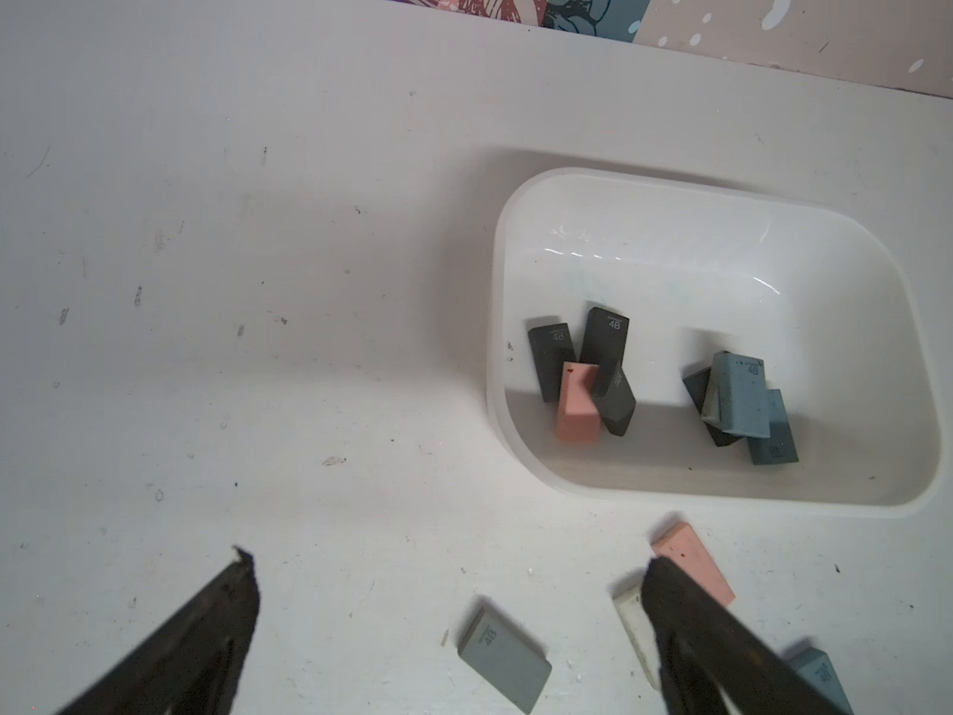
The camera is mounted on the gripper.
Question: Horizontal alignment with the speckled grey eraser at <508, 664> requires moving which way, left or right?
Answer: right

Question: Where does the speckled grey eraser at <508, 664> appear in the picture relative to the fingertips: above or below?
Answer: below

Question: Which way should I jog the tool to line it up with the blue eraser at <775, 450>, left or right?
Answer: right

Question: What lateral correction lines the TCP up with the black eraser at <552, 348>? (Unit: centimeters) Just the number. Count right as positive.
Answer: 7

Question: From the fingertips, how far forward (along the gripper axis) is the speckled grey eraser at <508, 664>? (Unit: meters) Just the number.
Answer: 0.05

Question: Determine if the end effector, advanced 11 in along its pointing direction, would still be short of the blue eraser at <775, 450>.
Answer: no

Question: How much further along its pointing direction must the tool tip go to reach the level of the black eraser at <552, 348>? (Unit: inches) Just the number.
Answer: 6

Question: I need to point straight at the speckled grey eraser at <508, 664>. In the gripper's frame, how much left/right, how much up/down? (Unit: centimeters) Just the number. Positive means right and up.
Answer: [3, -14]

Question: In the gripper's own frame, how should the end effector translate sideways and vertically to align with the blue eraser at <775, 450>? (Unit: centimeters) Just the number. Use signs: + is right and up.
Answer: [21, -8]

